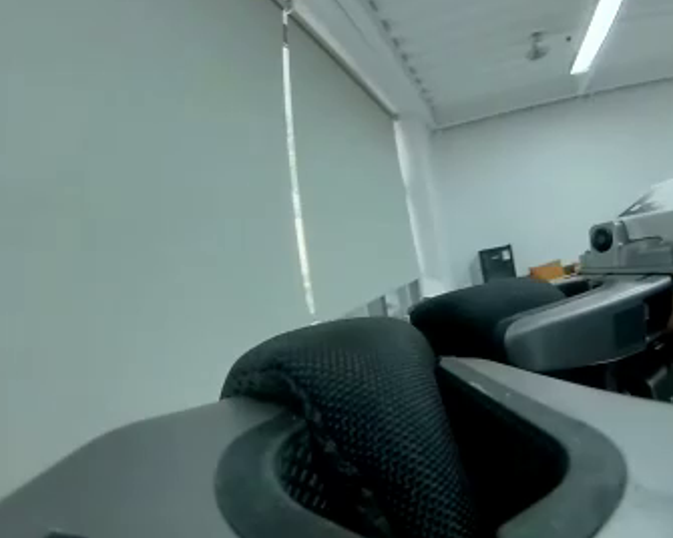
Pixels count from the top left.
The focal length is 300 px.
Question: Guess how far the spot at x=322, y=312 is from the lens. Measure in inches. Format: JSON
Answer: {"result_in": 57.4}

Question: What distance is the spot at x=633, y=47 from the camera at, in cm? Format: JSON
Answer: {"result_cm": 181.9}

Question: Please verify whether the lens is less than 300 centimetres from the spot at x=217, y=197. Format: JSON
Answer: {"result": true}

